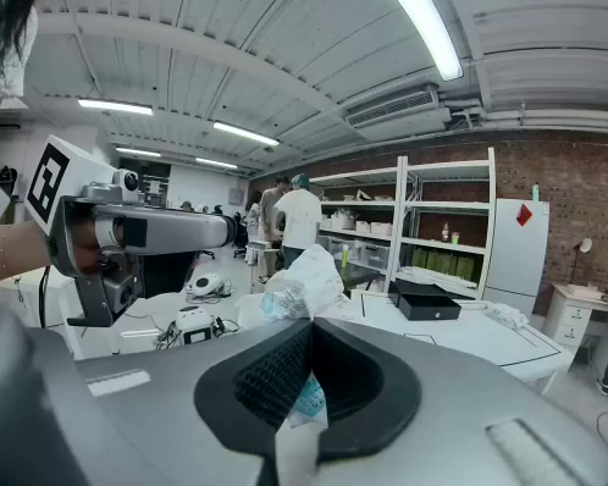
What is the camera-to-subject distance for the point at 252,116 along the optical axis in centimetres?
294.9

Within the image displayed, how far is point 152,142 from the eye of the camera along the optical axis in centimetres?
389.3

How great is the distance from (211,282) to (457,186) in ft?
11.67

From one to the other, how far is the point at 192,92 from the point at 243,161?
326.1 cm

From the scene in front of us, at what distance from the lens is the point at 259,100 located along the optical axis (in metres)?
2.43

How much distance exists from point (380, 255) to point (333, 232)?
3.669 feet

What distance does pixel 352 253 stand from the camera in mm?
2628

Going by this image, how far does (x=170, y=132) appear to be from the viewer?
3508 mm

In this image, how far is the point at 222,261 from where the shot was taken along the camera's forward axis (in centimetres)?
396.1

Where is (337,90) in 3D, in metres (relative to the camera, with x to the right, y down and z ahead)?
(0.453, -2.095, 2.036)

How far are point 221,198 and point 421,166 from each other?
560.8 centimetres

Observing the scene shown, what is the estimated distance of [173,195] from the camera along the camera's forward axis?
16.280 ft

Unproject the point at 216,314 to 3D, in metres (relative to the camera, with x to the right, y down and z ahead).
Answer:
(-0.997, 0.830, 1.976)

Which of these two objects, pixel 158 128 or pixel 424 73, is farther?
pixel 158 128

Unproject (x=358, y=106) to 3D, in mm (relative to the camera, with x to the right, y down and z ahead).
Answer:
(823, -2068, 2306)

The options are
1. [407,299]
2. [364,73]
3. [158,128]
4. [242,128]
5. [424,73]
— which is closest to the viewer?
[407,299]

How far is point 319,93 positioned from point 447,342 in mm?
2928

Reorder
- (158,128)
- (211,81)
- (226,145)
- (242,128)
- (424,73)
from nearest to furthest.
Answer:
(424,73), (211,81), (242,128), (158,128), (226,145)

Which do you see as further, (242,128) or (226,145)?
(226,145)

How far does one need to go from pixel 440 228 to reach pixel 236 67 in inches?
128.56

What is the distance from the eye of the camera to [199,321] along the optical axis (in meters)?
1.42

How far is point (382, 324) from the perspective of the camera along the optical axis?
62.5cm

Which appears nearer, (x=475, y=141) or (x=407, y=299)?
(x=407, y=299)
